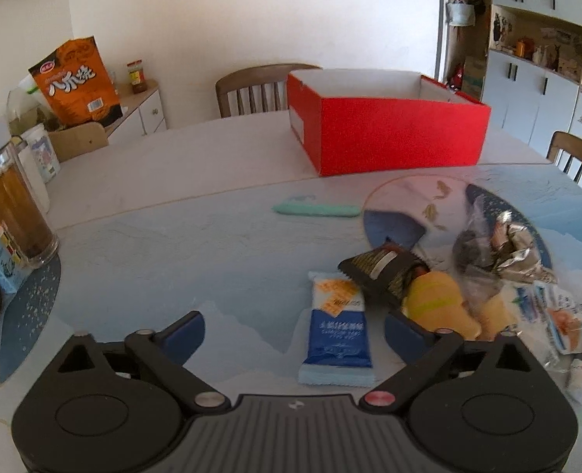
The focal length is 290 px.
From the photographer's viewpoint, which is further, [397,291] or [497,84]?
[497,84]

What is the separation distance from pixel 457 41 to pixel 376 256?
10.790 ft

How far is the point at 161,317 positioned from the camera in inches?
8.69

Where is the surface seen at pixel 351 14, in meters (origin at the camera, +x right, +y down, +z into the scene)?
(0.249, -0.938, 0.935)

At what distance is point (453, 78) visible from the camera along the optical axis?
232.3cm

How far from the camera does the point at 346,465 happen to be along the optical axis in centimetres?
3.8

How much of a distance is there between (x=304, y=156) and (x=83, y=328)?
1.191 feet

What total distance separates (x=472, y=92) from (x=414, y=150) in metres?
2.696

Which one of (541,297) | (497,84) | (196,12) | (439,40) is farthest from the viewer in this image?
(439,40)

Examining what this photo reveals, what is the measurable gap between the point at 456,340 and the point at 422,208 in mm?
263

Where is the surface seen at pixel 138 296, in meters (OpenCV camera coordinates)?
(-0.141, 0.055, 0.237)

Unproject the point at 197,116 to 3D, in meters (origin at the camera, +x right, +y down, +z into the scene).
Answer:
(-0.405, -0.522, 1.130)

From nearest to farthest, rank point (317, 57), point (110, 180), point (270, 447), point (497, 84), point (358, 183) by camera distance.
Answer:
point (270, 447)
point (358, 183)
point (110, 180)
point (317, 57)
point (497, 84)

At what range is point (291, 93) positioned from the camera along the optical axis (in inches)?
17.94

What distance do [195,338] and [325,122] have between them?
28.0 cm

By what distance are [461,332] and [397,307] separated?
5.3 cm

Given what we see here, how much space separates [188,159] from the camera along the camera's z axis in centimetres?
44.0

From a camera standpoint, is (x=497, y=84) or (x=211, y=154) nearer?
(x=211, y=154)

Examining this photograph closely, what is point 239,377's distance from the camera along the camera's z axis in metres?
0.182

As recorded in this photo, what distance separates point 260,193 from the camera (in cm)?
34.9

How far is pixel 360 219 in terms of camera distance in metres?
0.304

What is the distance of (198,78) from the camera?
1.023 metres
